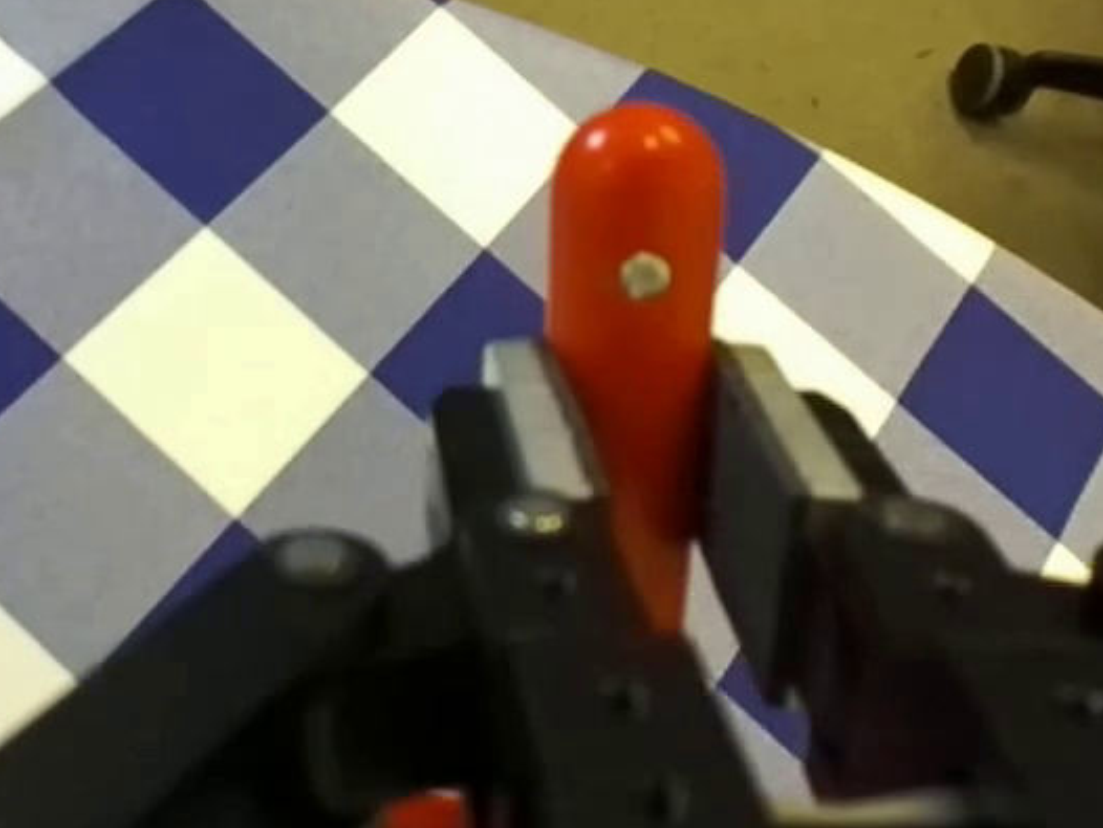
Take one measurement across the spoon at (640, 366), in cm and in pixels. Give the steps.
True size ≈ 1.6 cm
Endpoints: (561, 363), (707, 370)
Size in pixels = √((707 - 561)² + (370 - 363)²) = 146 px
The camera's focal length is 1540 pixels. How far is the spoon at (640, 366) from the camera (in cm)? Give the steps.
Depth = focal length · true size / size in pixels = 1540 · 1.6 / 146 = 16.9 cm
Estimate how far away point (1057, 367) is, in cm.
35.0
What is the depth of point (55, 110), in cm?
30.9
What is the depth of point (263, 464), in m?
0.288
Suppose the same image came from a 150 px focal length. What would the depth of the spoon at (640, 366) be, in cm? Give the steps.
Depth = focal length · true size / size in pixels = 150 · 1.6 / 146 = 1.6 cm
